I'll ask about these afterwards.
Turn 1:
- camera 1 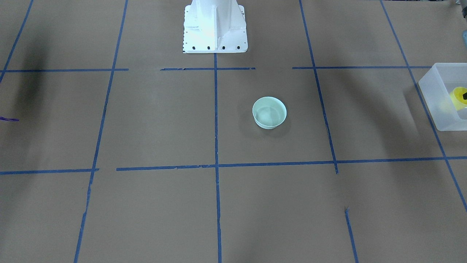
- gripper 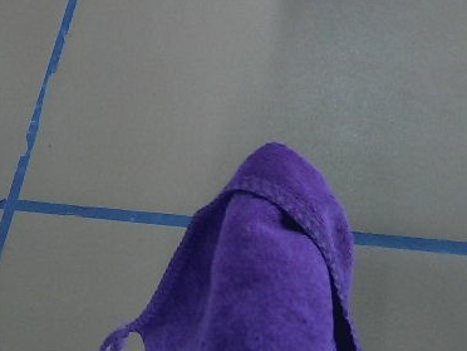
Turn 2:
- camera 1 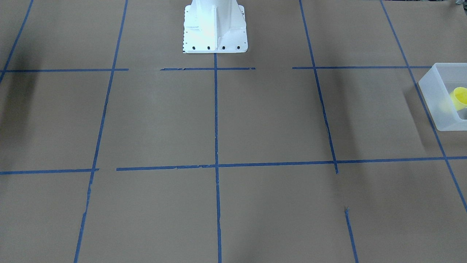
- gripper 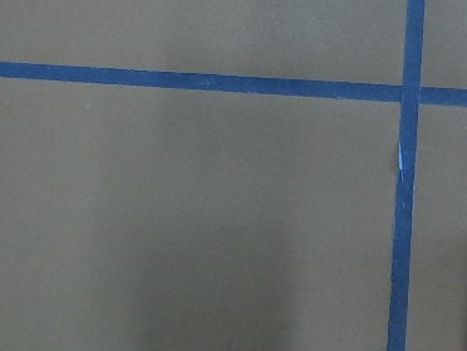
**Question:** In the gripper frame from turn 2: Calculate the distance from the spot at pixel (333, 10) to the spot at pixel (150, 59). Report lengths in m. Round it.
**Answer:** 0.11m

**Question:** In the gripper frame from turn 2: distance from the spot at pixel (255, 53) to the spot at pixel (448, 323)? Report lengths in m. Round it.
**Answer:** 0.19m

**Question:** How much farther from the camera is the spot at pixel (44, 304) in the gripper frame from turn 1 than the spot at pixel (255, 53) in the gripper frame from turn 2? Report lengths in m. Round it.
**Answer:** 0.13m

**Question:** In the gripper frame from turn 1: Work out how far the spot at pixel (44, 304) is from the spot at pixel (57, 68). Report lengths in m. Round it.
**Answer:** 0.22m

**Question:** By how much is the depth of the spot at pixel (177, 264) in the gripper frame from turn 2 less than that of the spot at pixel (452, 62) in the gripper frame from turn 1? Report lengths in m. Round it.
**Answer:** 0.15m

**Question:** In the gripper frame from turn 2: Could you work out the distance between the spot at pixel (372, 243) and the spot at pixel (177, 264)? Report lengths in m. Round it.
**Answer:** 0.11m

